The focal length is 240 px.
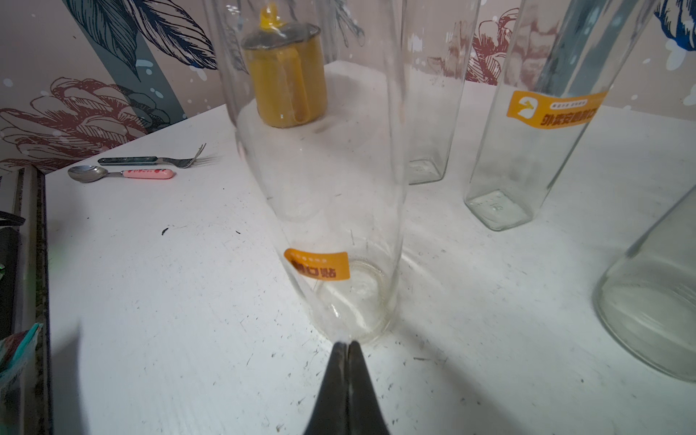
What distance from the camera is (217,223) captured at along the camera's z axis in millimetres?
293

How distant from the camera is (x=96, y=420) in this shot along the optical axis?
17.0 centimetres

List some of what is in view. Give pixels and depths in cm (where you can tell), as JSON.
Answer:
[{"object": "orange label", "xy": [317, 265]}, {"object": "fork", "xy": [150, 161], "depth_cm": 40.0}]

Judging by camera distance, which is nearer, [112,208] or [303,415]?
[303,415]

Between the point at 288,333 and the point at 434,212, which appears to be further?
the point at 434,212

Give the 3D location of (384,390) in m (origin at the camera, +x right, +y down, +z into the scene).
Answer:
(0.026, 0.111, 0.165)

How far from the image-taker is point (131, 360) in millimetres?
195

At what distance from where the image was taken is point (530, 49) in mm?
159

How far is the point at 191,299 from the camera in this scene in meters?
0.23

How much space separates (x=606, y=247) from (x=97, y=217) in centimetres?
57.9

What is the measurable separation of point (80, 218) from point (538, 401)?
1.703 feet

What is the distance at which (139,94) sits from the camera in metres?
0.51

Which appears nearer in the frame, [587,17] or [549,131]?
[587,17]

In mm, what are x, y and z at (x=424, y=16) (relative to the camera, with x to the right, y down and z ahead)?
(65, -153, 201)

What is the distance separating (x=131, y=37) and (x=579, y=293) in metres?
0.76

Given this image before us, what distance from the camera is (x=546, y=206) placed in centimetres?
26.2

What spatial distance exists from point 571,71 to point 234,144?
0.44 metres

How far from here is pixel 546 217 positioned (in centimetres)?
25.1
